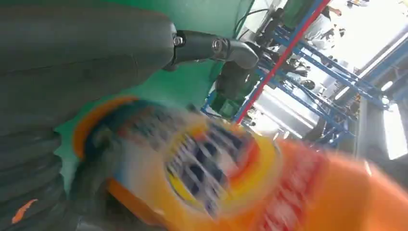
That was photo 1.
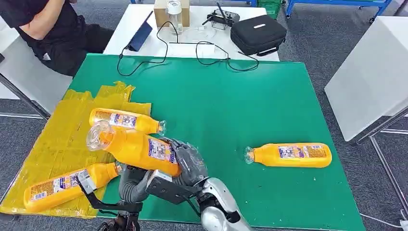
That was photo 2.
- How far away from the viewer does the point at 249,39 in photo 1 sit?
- Around 97.5 cm
